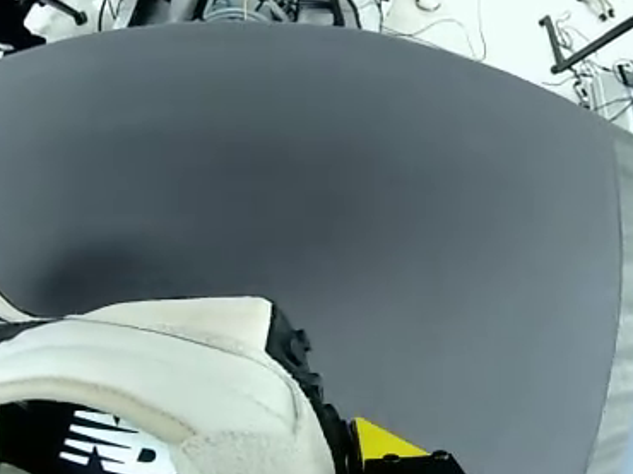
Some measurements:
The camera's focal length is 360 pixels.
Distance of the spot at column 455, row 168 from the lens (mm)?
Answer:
383 mm
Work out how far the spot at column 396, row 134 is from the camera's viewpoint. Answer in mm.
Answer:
378 mm
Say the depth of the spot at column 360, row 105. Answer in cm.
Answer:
38 cm
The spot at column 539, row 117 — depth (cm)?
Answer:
41 cm
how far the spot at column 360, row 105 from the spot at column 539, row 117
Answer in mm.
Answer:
260 mm
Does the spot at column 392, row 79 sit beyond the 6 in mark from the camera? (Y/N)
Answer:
Y
